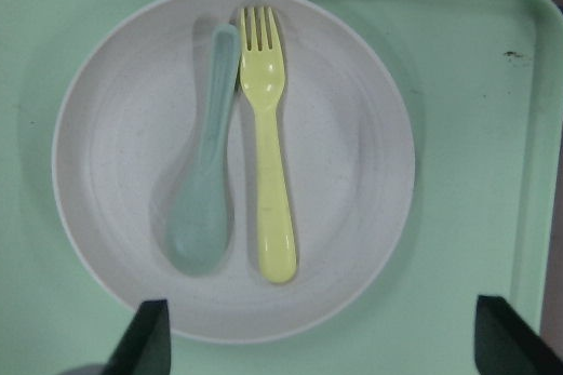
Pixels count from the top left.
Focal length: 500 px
Image up/down needed from the tool axis for the fork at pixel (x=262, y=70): Up
L/R of the fork w.r.t. gripper: Left
the fork approach depth from fingertips: 5.3 inches
